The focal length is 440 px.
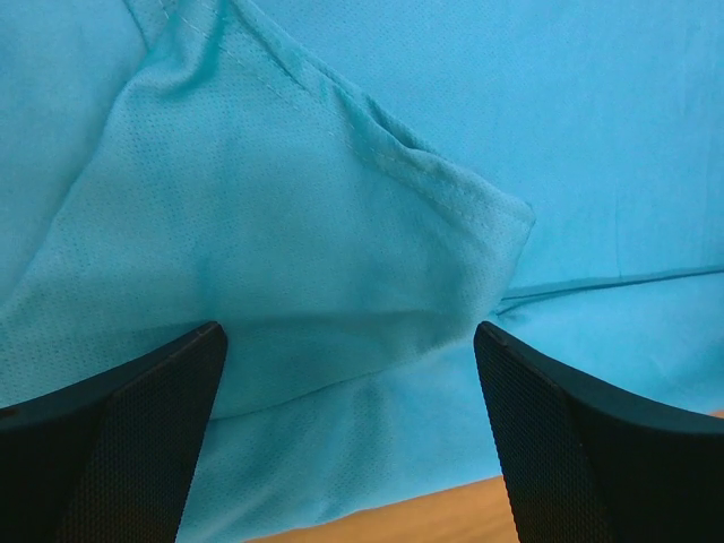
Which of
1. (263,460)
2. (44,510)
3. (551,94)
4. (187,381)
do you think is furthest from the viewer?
(551,94)

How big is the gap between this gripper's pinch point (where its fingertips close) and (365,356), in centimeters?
2.3

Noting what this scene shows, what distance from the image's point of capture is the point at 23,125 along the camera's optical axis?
11.7 cm

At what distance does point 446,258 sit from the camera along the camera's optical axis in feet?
0.542

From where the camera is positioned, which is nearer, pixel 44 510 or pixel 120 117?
pixel 44 510

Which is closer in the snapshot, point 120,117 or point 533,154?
point 120,117

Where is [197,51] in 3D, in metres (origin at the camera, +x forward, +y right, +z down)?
(0.128, -0.049, -0.066)

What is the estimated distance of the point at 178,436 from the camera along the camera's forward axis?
114 millimetres

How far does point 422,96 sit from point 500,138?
0.037 meters

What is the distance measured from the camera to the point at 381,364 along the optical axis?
0.171 m

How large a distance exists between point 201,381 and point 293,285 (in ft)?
0.137

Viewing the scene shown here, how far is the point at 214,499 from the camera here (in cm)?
15.0

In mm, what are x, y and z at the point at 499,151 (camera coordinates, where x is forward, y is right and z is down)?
(173, 53, -49)

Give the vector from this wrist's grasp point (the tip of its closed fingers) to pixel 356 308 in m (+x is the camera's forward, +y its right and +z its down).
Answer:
(0.012, 0.003, -0.007)

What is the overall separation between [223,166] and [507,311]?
128 mm

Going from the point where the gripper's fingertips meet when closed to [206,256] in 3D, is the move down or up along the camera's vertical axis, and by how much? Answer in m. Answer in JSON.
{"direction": "up", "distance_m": 0.025}

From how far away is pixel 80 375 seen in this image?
0.130 metres

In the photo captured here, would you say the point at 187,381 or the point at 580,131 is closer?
the point at 187,381

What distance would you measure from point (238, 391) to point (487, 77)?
14.6 centimetres

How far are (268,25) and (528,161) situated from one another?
11.0cm

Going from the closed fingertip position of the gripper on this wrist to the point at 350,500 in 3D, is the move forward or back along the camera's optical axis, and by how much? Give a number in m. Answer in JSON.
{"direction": "forward", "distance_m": 0.019}

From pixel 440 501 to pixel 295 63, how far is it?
18.9 centimetres

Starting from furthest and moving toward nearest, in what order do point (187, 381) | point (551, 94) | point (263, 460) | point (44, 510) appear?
point (551, 94)
point (263, 460)
point (187, 381)
point (44, 510)

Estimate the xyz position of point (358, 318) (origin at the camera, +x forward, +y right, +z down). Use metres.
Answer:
(0.162, -0.003, 0.015)

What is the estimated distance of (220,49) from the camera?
0.131 metres

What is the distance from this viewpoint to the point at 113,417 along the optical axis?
86 mm

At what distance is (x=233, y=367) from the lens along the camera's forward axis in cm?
15.1
